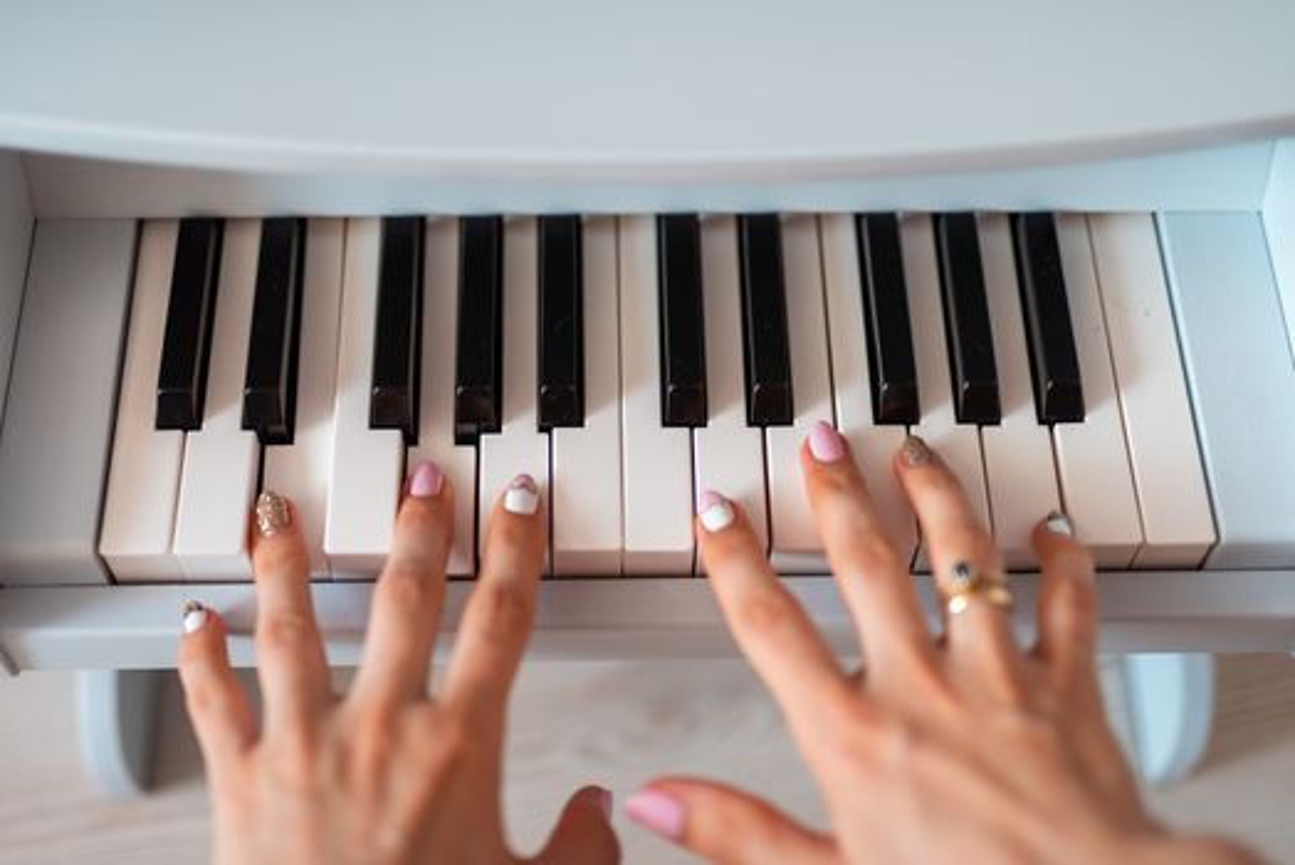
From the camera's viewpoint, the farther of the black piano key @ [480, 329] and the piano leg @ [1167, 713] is the piano leg.
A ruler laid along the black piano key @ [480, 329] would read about 7 cm.
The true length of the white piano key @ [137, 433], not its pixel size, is 12 cm.
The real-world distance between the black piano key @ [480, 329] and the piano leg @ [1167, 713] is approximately 35 cm.
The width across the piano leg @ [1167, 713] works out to 3 cm.
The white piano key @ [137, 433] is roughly 2 cm across.
